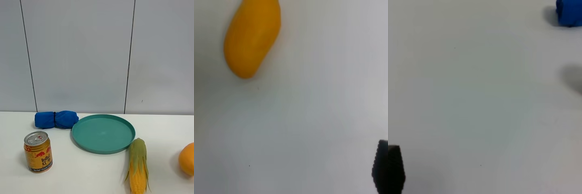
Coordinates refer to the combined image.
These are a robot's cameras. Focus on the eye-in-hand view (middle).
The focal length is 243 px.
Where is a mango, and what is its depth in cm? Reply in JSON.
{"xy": [252, 33], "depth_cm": 32.4}
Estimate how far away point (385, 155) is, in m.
0.11
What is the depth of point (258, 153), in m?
0.39
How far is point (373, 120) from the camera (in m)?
0.36
